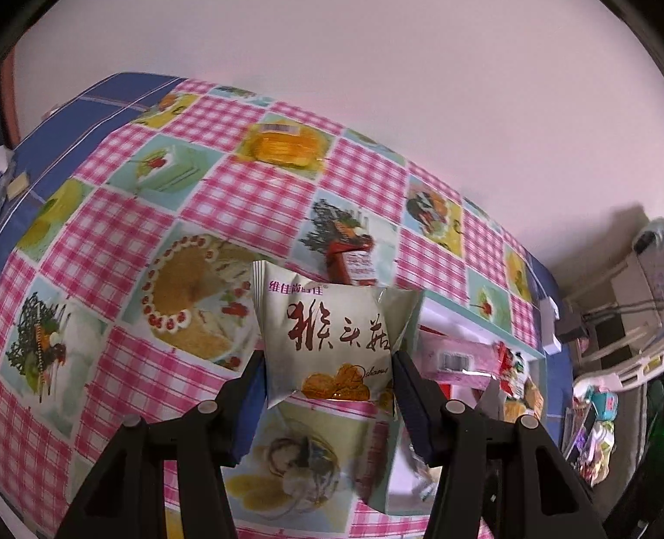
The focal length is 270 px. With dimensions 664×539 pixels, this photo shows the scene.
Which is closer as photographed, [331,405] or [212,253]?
[331,405]

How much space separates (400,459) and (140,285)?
11.51 inches

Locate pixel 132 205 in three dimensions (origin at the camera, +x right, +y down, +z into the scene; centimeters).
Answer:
(-21.4, -7.4, 22.4)

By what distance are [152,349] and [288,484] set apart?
157 millimetres

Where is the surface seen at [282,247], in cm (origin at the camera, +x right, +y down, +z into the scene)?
(-5.0, -2.2, 26.9)

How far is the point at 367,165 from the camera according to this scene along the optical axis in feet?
1.28

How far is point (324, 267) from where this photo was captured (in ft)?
0.91

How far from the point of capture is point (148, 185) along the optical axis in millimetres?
242

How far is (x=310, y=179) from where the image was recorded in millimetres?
336

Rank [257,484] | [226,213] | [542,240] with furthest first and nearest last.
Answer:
1. [542,240]
2. [226,213]
3. [257,484]

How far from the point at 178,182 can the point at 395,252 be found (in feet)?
0.91

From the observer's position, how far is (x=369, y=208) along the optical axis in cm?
35.1

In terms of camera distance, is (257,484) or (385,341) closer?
(385,341)

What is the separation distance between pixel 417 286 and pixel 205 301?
9.41 inches

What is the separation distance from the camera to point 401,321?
0.12 metres

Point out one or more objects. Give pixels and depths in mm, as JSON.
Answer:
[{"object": "tray", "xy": [468, 320], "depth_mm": 301}, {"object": "white snack packet", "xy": [330, 337], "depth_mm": 107}]

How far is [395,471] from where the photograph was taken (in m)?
0.19

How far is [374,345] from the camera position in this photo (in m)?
0.11
